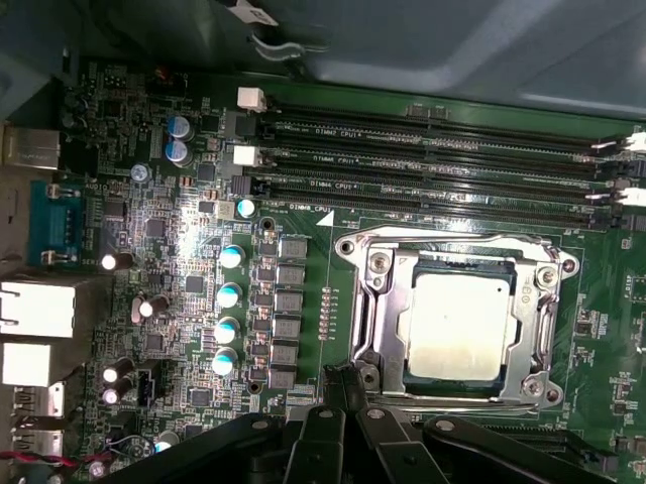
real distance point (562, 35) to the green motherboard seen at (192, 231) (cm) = 14
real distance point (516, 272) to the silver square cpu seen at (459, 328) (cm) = 3
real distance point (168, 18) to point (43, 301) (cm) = 10
